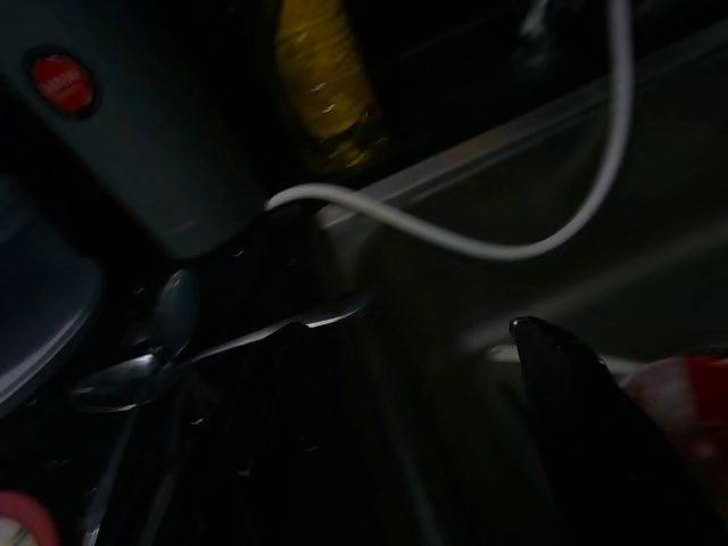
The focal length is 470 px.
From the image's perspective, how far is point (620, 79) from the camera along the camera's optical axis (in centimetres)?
36.9

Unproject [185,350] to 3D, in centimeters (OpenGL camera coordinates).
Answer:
(-11.1, -4.8, -28.1)

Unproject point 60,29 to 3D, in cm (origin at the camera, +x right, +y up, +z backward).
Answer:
(-18.0, 14.1, -26.9)

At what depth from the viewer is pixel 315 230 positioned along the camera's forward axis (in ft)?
1.229

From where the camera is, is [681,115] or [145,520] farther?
[681,115]

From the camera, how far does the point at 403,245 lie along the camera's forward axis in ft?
1.245

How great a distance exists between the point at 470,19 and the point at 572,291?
27.0cm

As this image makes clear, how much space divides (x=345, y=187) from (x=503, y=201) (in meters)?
0.138

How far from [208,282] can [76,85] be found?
5.84 inches

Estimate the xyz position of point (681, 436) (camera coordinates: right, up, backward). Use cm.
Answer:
(21.8, -11.5, -32.2)

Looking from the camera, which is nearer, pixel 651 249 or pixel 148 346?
pixel 148 346

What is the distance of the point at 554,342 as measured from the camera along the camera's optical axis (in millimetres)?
88

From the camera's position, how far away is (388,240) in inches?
14.79

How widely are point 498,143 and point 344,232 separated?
0.493 ft

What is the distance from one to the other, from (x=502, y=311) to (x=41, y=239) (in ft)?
1.348

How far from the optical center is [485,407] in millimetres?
422

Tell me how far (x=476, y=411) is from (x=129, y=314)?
0.987 ft

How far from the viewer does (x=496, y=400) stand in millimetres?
423

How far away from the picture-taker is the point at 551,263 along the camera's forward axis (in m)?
0.432

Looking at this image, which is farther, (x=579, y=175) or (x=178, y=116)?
(x=579, y=175)

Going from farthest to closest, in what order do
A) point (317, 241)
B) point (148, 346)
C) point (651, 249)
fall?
point (651, 249)
point (317, 241)
point (148, 346)

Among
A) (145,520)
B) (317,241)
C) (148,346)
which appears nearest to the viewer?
(145,520)

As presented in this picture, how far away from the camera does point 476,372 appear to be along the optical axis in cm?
44.1
